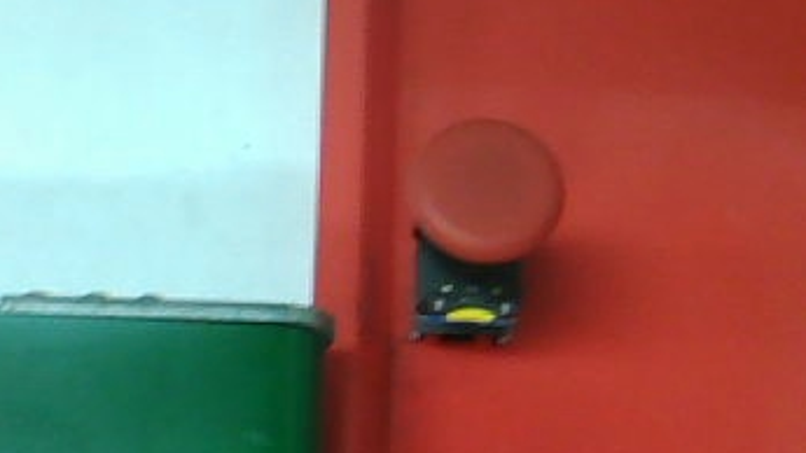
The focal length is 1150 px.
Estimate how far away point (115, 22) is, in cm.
38.4
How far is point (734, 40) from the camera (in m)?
0.384
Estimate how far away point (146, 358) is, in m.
0.277
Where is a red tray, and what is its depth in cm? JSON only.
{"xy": [797, 381], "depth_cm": 34.6}
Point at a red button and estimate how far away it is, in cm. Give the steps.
Position in the image: (484, 180)
Edge pixels: (412, 191), (561, 191)
Size in pixels = 561 - 412 = 149 px
Physical size ≈ 3.7 cm
Distance = focal length * physical size / size in pixels = 1150 * 3.7 / 149 = 28.6 cm
